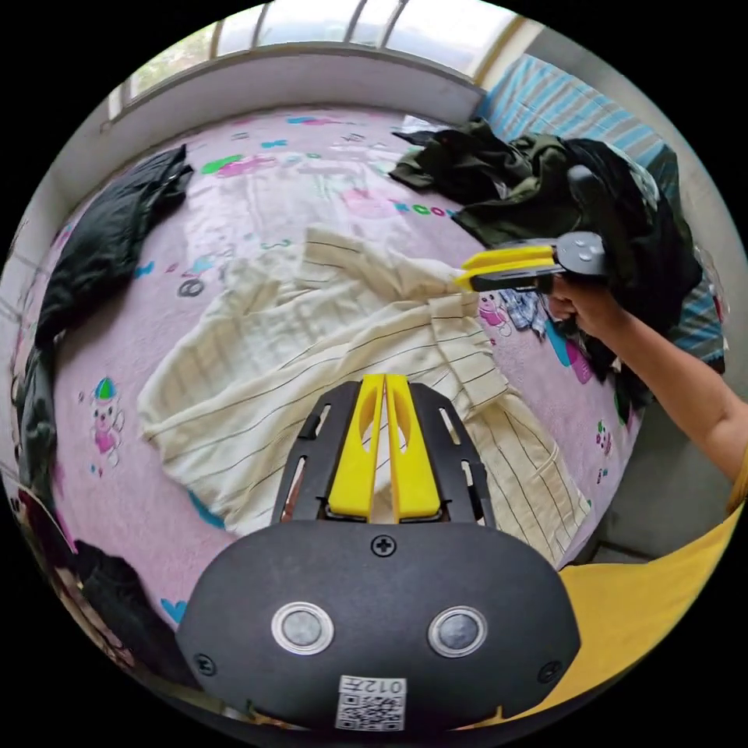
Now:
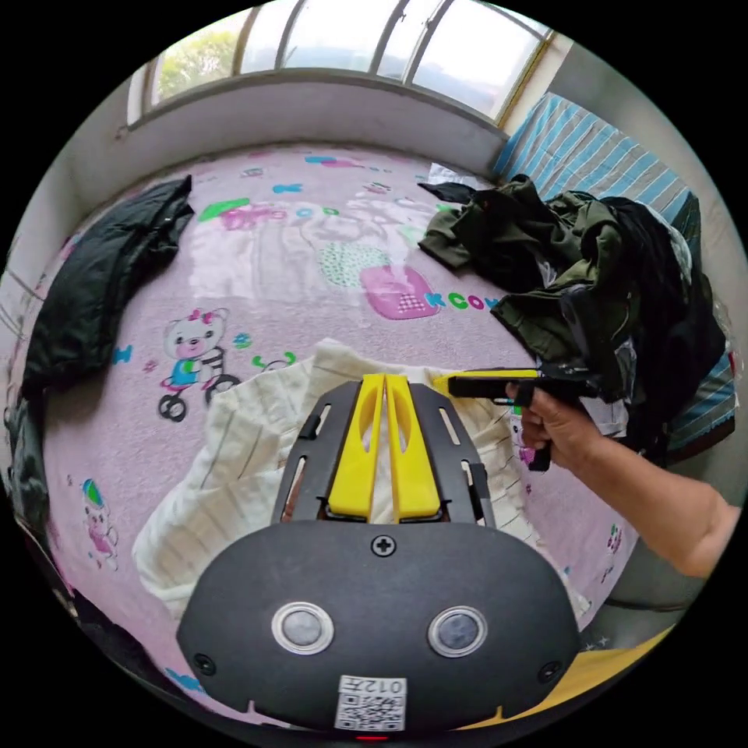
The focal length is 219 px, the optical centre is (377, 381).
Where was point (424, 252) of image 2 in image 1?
[393, 178]
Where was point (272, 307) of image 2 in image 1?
[272, 217]
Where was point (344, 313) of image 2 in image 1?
[327, 216]
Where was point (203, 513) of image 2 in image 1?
[216, 334]
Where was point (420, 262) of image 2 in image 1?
[389, 186]
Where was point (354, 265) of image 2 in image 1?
[335, 190]
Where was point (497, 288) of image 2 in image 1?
[457, 204]
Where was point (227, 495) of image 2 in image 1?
[237, 325]
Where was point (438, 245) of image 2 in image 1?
[405, 172]
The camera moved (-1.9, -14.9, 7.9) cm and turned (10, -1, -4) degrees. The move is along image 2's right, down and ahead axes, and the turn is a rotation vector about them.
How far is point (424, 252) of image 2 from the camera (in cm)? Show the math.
Match in image 1: (393, 178)
Lens distortion: too large to triangulate
Depth by eye ≈ 41.1 cm
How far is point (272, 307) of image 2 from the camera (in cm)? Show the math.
Match in image 1: (272, 217)
Lens distortion: too large to triangulate
Depth by eye ≈ 28.0 cm
